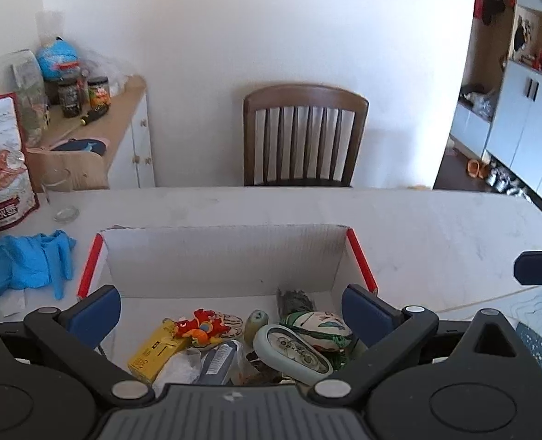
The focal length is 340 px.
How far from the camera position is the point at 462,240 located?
560mm

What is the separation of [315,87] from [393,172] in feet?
1.977

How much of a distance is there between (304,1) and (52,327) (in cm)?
120.2

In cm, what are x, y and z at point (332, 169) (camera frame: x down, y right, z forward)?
(-19.3, 23.7, 130.7)

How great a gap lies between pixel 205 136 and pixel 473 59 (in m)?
2.827

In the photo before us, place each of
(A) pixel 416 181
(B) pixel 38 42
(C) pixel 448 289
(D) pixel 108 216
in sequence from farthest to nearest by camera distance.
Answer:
(A) pixel 416 181 > (B) pixel 38 42 > (D) pixel 108 216 > (C) pixel 448 289

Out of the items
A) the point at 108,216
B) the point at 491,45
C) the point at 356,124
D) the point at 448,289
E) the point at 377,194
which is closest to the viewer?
the point at 448,289

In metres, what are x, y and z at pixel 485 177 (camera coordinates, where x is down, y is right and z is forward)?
(-0.320, 1.753, 2.402)

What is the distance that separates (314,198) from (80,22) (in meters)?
0.962

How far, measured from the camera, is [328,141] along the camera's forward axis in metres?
1.259

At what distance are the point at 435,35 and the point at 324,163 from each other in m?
0.712

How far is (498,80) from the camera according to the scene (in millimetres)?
2430

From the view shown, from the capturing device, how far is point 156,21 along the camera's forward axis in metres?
0.942

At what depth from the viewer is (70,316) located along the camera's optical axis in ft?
0.308

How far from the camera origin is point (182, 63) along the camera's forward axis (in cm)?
105.1

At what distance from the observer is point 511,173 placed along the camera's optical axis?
2.291 metres

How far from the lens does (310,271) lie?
0.416m

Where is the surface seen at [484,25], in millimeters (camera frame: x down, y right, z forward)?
(-1733, 2035, 2357)

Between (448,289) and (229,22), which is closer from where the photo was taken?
(448,289)

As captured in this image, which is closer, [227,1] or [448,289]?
[448,289]

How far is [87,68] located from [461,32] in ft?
4.684

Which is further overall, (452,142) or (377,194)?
(452,142)

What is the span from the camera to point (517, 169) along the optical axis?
215.1 cm
